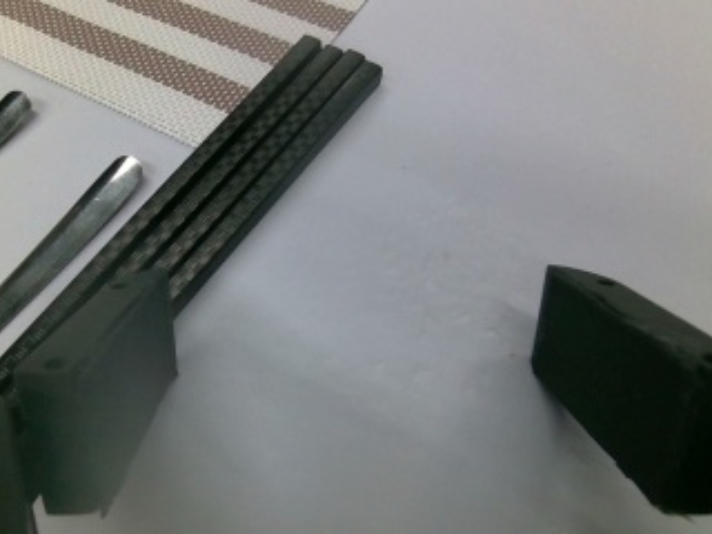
* **camera-to-surface at (156, 256) distance:** 10.8 cm
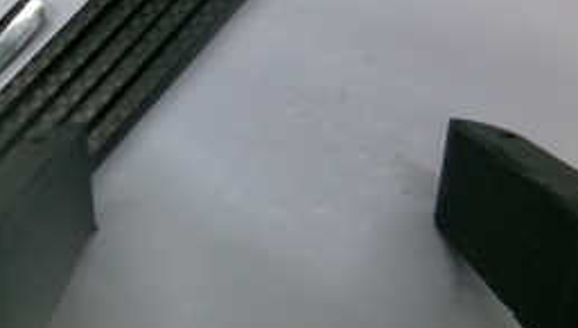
* **camera-to-chopsticks @ (163, 21) distance:** 11.7 cm
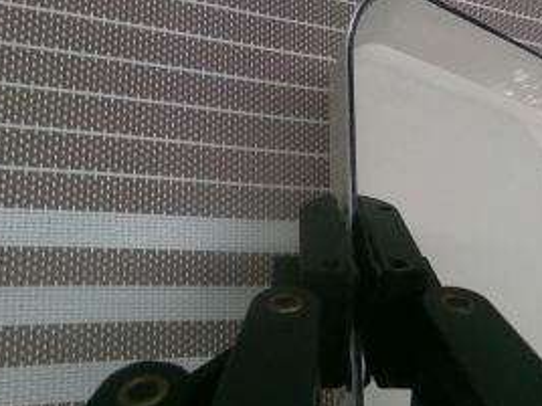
* **camera-to-white rectangular tray @ (480, 196) distance:** 18.3 cm
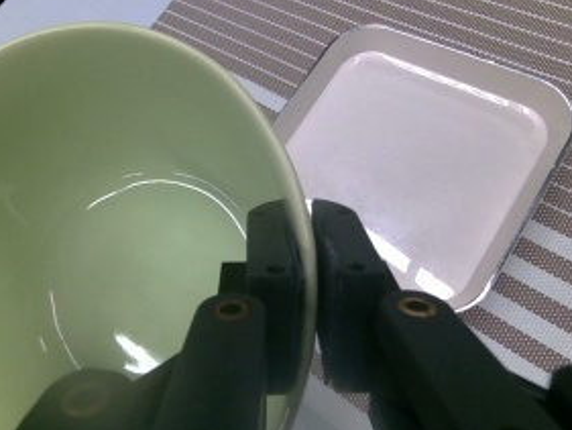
* **camera-to-white square plate @ (428, 172) distance:** 26.8 cm
